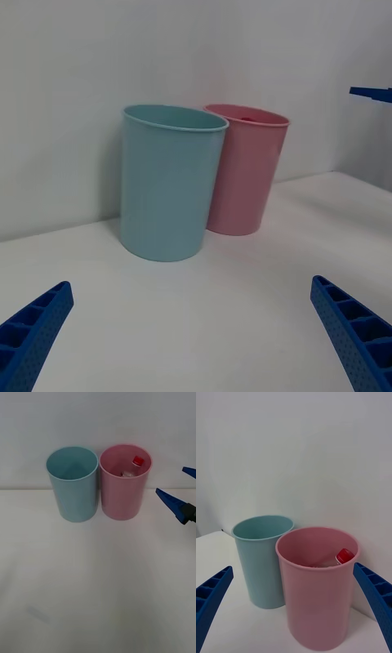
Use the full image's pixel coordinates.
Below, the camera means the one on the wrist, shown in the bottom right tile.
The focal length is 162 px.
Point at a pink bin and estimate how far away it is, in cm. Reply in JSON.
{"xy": [318, 588], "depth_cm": 26.5}
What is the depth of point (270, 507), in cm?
55.4
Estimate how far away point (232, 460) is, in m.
0.633
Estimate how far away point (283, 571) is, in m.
0.300
